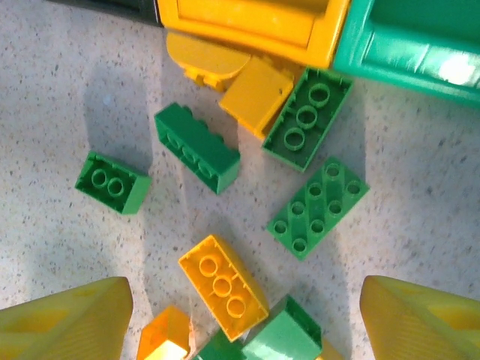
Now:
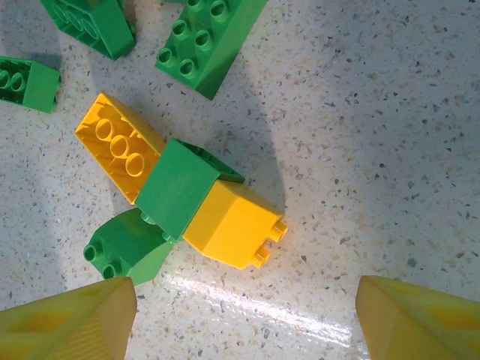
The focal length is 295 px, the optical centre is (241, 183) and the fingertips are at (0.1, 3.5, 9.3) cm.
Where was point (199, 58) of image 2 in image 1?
[308, 238]
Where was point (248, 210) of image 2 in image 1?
out of view
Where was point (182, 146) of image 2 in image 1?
[293, 320]
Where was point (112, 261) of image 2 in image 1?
out of view
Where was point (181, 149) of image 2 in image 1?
[292, 322]
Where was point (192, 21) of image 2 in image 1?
[307, 204]
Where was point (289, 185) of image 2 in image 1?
[357, 343]
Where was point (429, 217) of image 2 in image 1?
out of view
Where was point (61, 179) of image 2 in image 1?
[139, 274]
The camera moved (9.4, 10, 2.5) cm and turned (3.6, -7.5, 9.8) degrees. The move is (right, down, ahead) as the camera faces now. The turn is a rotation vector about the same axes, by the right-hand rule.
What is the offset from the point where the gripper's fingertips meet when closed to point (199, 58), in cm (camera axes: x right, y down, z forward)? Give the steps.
In image 1: (308, 238)
Lens distortion: small
With the camera's turn undone = (308, 238) rotated by (-3.6, 7.5, -9.8) degrees = (362, 244)
Disparity in y = 244 - 58 = 186 px
Pixels from centre = 244 - 183 = 61 px
Depth = (focal length * move down - pixels from centre * move ahead) / disparity = (295 * 10 - 61 * 2.5) / 186 = (2950 - 152.5) / 186 = 2797.5 / 186 = 15.0 cm
Right of the camera = (x - centre x) * depth / focal length = (199 - 241) * 15.0 / 295 = -2.1 cm
Down from the camera = (y - centre y) * depth / focal length = (58 - 183) * 15.0 / 295 = -6.4 cm
Offset = (right, down, depth) - fingertips = (-2.1, -6.4, 15.0) - (0.1, 3.5, 9.3) = (-2.2, -9.9, 5.7) cm
Would closing now pinch that exact spot? no
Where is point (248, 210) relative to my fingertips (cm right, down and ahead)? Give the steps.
In image 1: out of view, so can't triangulate
Estimated depth ≈ 12.8 cm
Right of the camera = (x - centre x) * depth / focal length = (248 - 241) * 12.8 / 295 = 0.3 cm
Down from the camera = (y - centre y) * depth / focal length = (210 - 183) * 12.8 / 295 = 1.2 cm
Offset = (right, down, depth) - fingertips = (0.3, 1.2, 12.8) - (0.1, 3.5, 9.3) = (0.2, -2.3, 3.5) cm
Would closing now pinch that exact spot? no
